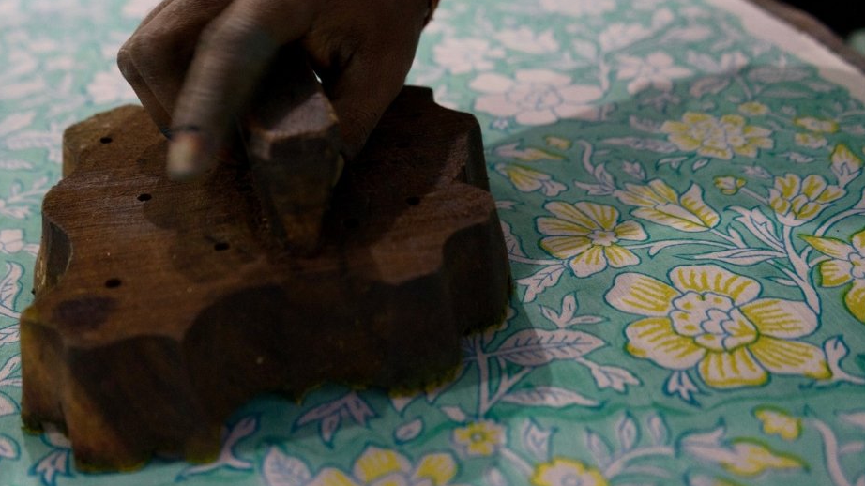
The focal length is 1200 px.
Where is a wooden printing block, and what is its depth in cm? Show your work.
Position in the image: (246, 296)
Edges: (20, 341), (496, 222)
Span in the image = sqrt((496 - 20)**2 + (341 - 222)**2) = 491 px
Actual span ~ 17.5 cm
Distance from the camera = focal length * actual span / span in the image = 1200 * 17.5 / 491 = 42.8 cm
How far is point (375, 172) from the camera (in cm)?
46.4
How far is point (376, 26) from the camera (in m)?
0.483
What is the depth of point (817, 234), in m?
0.497
